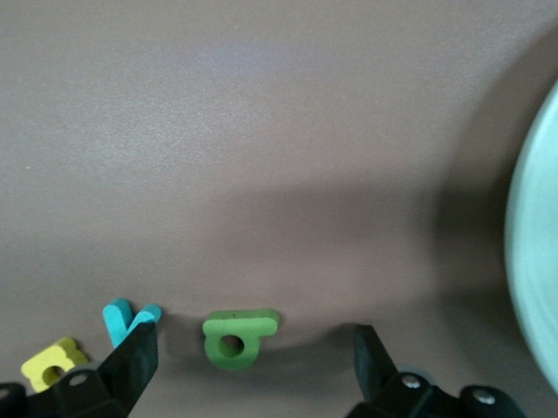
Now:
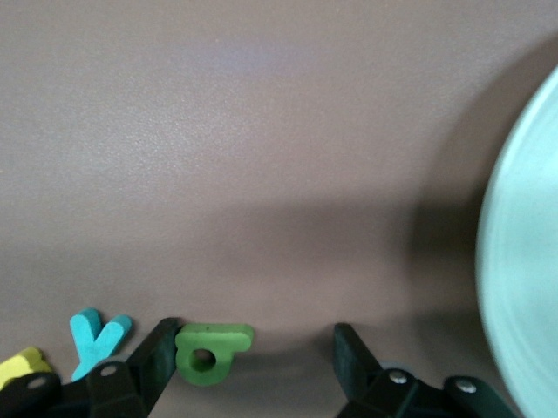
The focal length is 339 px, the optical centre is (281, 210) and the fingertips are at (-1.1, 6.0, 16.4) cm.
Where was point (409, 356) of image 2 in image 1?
[436, 337]
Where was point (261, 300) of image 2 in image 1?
[287, 286]
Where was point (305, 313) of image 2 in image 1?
[332, 297]
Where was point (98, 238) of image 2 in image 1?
[125, 230]
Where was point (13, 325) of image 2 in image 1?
[48, 316]
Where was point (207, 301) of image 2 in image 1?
[234, 288]
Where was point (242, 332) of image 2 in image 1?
[268, 317]
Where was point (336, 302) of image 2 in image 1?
[363, 286]
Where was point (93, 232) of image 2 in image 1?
[120, 224]
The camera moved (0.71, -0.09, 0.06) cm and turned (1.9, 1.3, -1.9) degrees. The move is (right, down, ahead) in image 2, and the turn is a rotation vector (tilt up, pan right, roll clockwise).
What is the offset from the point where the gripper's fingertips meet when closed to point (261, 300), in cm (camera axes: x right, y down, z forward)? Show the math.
Same point in image 1: (287, 286)
Lens distortion: small
Without the rotation = (287, 286) rotated by (-1.9, -1.3, 1.9) degrees = (277, 298)
Parallax in x = 277 - 261 = 16 px
Pixels from centre = 277 - 281 = -4 px
Depth = (focal length * move right - pixels from centre * move ahead) / parallax = (339 * 0.71 - (-4) * 0.06) / 16 = (240.69 - (-0.24)) / 16 = 240.93 / 16 = 15.1 cm
Right of the camera = (x - centre x) * depth / focal length = (261 - 281) * 15.1 / 339 = -0.9 cm
Down from the camera = (y - centre y) * depth / focal length = (300 - 210) * 15.1 / 339 = 4.0 cm
Offset = (right, down, depth) - fingertips = (-0.9, 4.0, 15.1) - (-1.1, 6.0, 16.4) = (0.2, -2.0, -1.3) cm
Would the fingertips close on that exact spot? no
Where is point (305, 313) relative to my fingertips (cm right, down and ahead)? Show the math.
Same point in image 1: (332, 297)
Lens distortion: small
Without the rotation = (332, 297) rotated by (-1.9, -1.3, 1.9) degrees = (321, 310)
Parallax in x = 321 - 305 = 16 px
Pixels from centre = 321 - 281 = 40 px
Depth = (focal length * move right - pixels from centre * move ahead) / parallax = (339 * 0.71 - 40 * 0.06) / 16 = (240.69 - 2.4) / 16 = 238.29 / 16 = 14.9 cm
Right of the camera = (x - centre x) * depth / focal length = (305 - 281) * 14.9 / 339 = 1.1 cm
Down from the camera = (y - centre y) * depth / focal length = (313 - 210) * 14.9 / 339 = 4.5 cm
Offset = (right, down, depth) - fingertips = (1.1, 4.5, 14.9) - (-1.1, 6.0, 16.4) = (2.2, -1.5, -1.5) cm
Would the fingertips close on that exact spot? maybe
